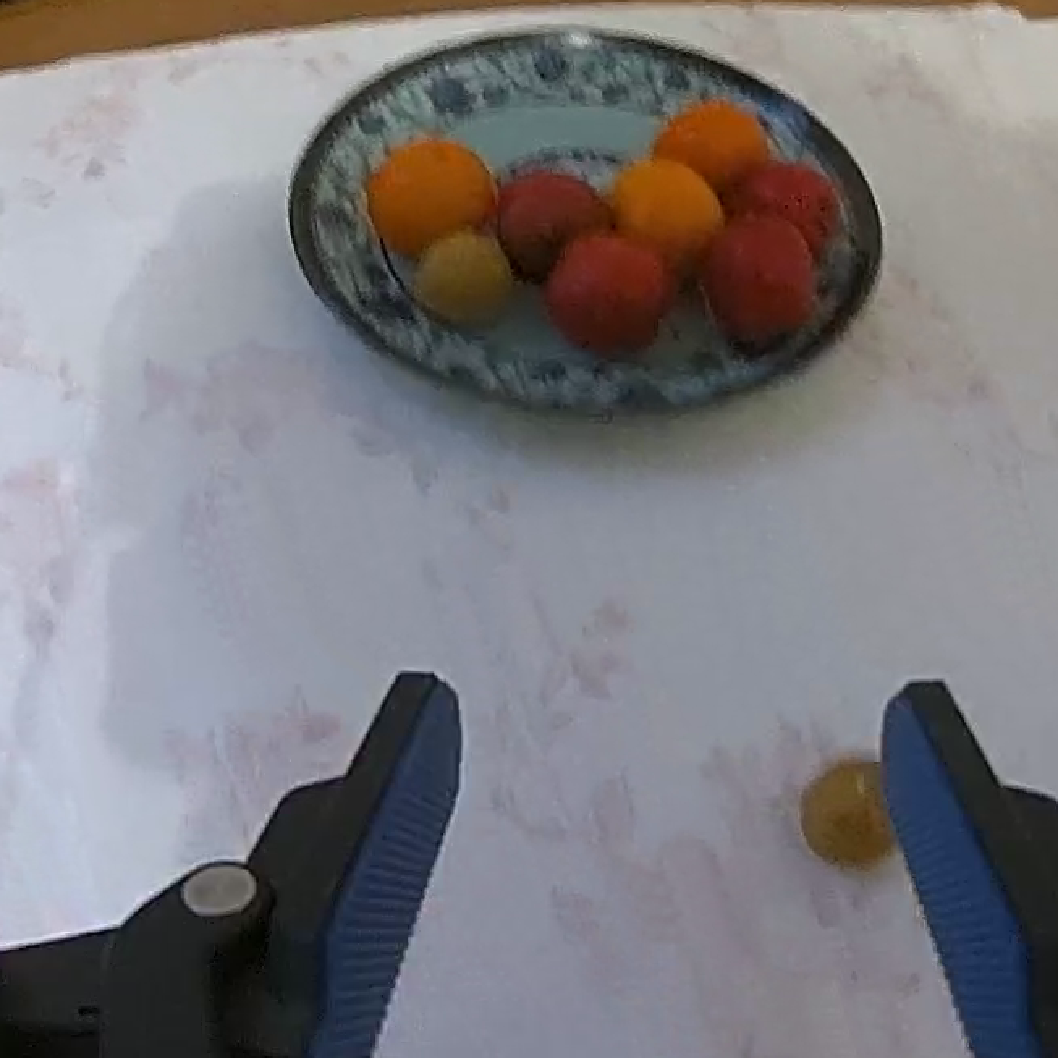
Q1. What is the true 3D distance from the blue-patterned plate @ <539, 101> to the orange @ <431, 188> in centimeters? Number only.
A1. 8.8

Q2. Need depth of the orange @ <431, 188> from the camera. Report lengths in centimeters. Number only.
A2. 25.8

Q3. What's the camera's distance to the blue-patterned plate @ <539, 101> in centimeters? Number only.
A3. 32.8

